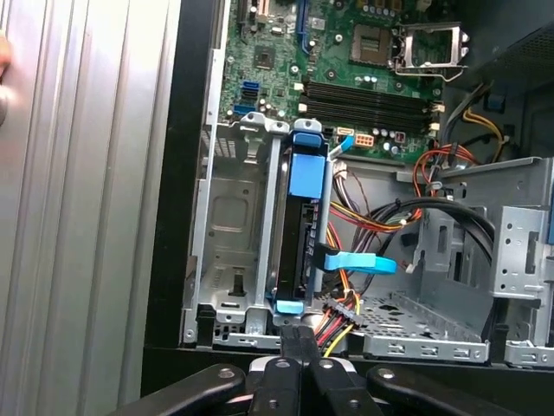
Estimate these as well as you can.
So which is further, pixel (151,30) or pixel (276,289)?
pixel (151,30)

what's the gap in depth from pixel (165,185) to pixel (50,178)
Answer in centimetres. Just the number.
15.9

Camera-to-pixel (280,122) range in centimetres? Just the number.
21.4

Is pixel (203,136) or pixel (366,158) the nearer one?
pixel (203,136)

Please estimate how far pixel (50,178) lies from pixel (366,158). Answer in centimetres. Just the number.
33.4

I want to know how far pixel (280,122) is from pixel (203,136). Answer in centimetres. Just the number.
4.9

